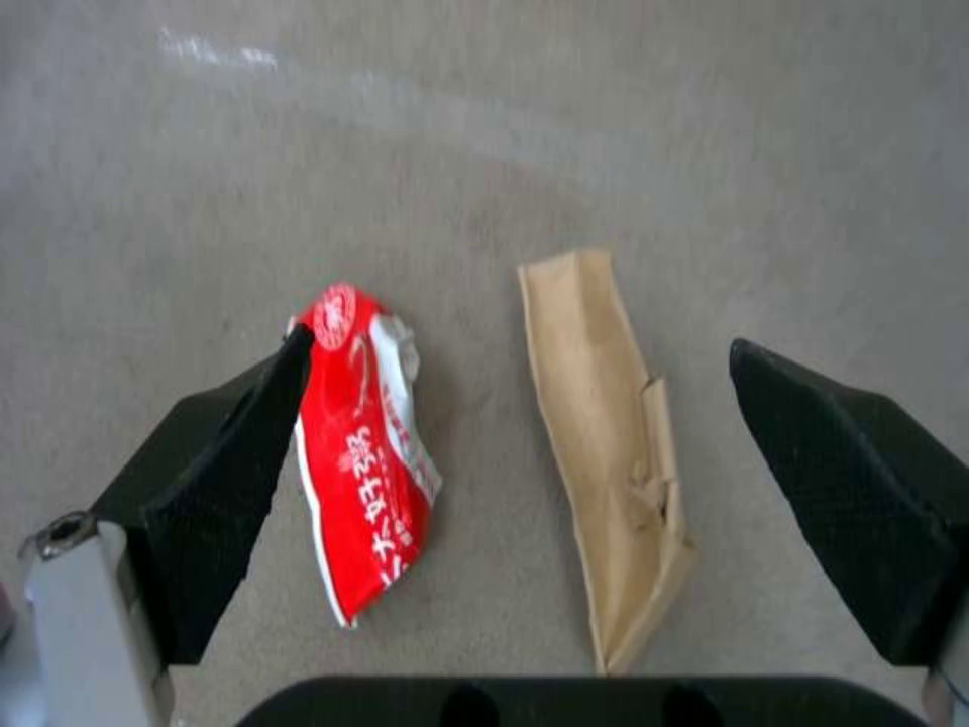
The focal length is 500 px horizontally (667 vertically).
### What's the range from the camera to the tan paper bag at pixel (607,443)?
Maybe 12.1 inches.

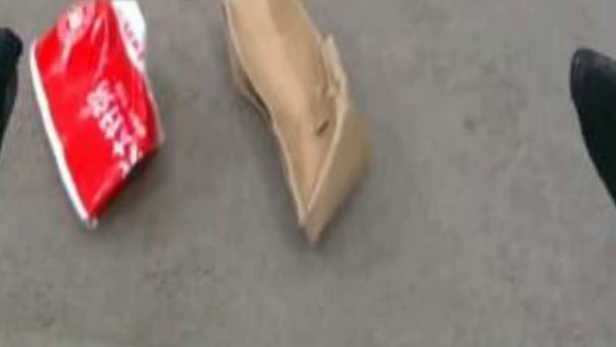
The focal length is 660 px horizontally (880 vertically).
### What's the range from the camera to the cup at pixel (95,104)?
Maybe 19.8 inches.

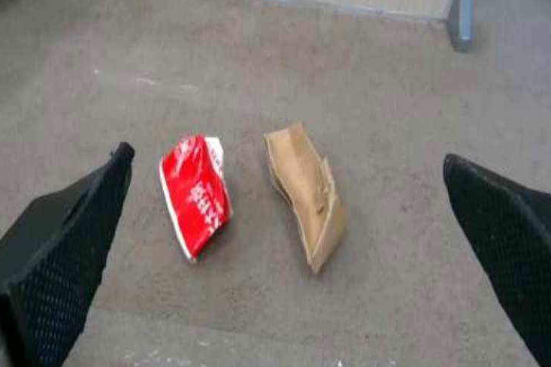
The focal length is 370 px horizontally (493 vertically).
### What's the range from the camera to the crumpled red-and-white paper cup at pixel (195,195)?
Maybe 20.3 inches.

